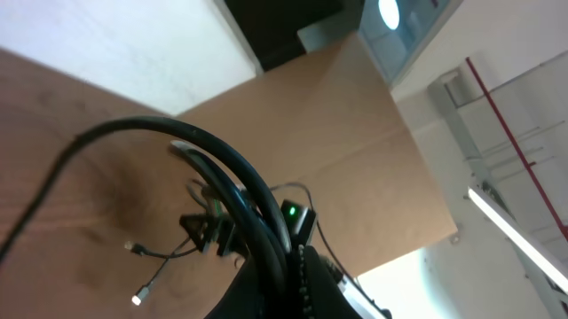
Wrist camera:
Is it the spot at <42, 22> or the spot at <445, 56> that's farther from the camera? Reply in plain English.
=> When the spot at <42, 22> and the spot at <445, 56> are compared by camera distance, the farther is the spot at <445, 56>.
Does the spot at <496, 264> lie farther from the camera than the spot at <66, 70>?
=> Yes
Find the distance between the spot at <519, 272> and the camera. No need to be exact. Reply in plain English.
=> From the lens, the spot at <519, 272> is about 11 ft away.
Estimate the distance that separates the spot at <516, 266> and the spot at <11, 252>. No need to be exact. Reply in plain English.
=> A string stretched from the spot at <516, 266> to the spot at <11, 252> would measure 14 ft.
